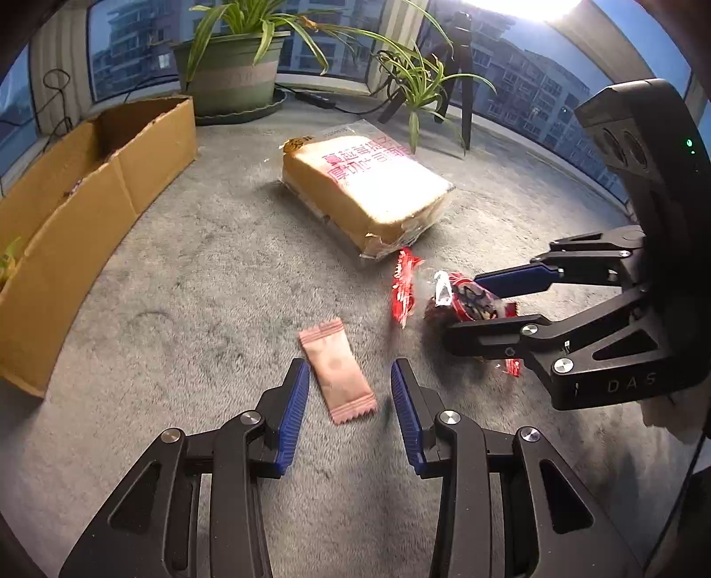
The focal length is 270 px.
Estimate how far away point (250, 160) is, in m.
0.218
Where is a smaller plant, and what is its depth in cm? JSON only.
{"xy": [417, 89], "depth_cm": 23.9}
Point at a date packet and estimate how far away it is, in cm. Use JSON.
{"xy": [467, 303], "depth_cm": 13.7}
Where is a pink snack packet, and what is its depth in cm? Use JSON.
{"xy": [339, 371], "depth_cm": 12.8}
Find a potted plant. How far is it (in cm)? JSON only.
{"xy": [230, 76], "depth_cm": 20.9}
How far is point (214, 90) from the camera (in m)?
0.217
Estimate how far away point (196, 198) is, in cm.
18.0
